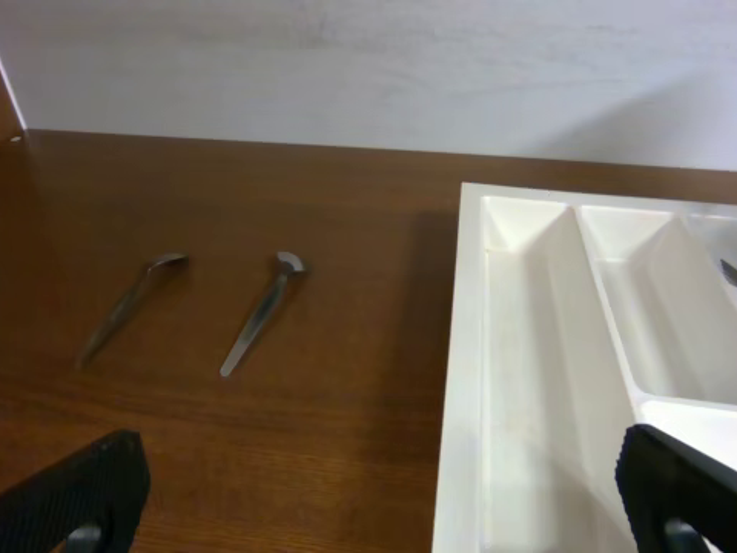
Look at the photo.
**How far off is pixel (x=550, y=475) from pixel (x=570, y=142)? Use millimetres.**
431 mm.

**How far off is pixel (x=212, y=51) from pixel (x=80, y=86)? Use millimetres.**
187 mm.

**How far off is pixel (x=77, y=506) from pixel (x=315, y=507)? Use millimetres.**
192 mm.

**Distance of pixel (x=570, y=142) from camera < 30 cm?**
Nope.

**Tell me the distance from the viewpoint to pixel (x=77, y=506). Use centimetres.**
8 cm.

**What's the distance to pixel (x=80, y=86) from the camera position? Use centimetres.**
63 cm.

